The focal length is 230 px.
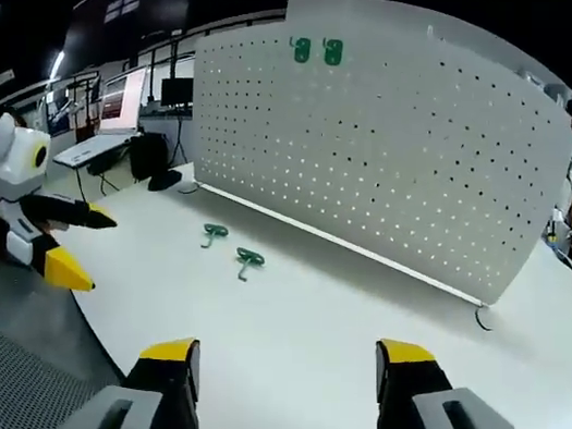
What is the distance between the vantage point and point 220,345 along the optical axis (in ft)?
0.702

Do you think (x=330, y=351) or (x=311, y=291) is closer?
(x=330, y=351)

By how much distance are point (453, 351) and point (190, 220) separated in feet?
1.633

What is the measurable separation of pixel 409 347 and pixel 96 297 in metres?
0.359

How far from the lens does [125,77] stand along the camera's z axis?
0.570m

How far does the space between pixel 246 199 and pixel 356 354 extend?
0.365m

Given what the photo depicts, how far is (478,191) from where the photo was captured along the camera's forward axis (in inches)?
9.45

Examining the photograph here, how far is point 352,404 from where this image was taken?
0.540 ft

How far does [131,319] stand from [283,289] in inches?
8.21

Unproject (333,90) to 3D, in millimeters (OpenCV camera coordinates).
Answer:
(71, -185, 303)

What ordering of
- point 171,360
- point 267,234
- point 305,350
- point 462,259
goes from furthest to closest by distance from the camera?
point 267,234, point 462,259, point 305,350, point 171,360

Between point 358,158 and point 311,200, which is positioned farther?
point 311,200

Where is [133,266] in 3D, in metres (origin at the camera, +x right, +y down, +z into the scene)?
(-0.236, 0.075, 0.293)

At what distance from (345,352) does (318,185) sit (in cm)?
26.0

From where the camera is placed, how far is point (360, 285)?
0.317m

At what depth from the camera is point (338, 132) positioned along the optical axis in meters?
0.328

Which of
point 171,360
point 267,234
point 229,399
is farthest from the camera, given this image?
point 267,234

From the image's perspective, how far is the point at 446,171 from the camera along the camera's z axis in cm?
26.1

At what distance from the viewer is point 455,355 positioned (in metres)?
0.205

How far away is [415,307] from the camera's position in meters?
0.284

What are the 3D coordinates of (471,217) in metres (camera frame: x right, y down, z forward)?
(0.271, -0.003, 0.258)

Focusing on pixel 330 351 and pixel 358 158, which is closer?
pixel 330 351

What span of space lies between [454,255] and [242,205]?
1.376 feet
